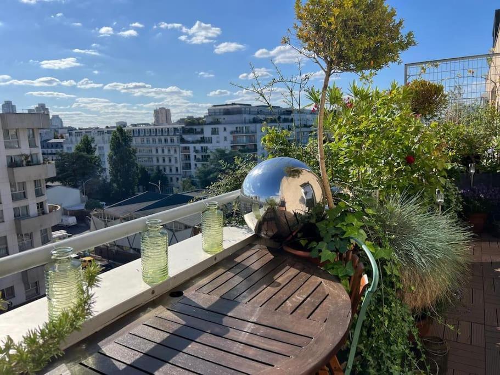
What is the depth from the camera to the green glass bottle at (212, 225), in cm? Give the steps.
Opposite edges: (212, 201), (212, 254)
Actual size across the line of sight ≈ 30.3 cm
Apparent size = 254 - 201 = 53 px
Focal length ≈ 340 px
Depth = focal length * actual size / apparent size = 340 * 30.3 / 53 = 194.4 cm
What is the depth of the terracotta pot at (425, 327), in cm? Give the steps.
Opposite edges: (424, 317), (424, 336)
Actual size across the line of sight ≈ 11.9 cm
Apparent size = 336 - 317 = 19 px
Depth = focal length * actual size / apparent size = 340 * 11.9 / 19 = 212.9 cm
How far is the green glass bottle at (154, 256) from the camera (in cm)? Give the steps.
Opposite edges: (155, 219), (154, 284)
Actual size across the line of sight ≈ 29.5 cm
Apparent size = sqrt((155 - 154)^2 + (284 - 219)^2) = 65 px
Depth = focal length * actual size / apparent size = 340 * 29.5 / 65 = 154.3 cm
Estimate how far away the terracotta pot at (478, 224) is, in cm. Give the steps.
Opposite edges: (477, 212), (477, 233)
Actual size across the line of sight ≈ 26.3 cm
Apparent size = 233 - 212 = 21 px
Depth = focal length * actual size / apparent size = 340 * 26.3 / 21 = 425.8 cm
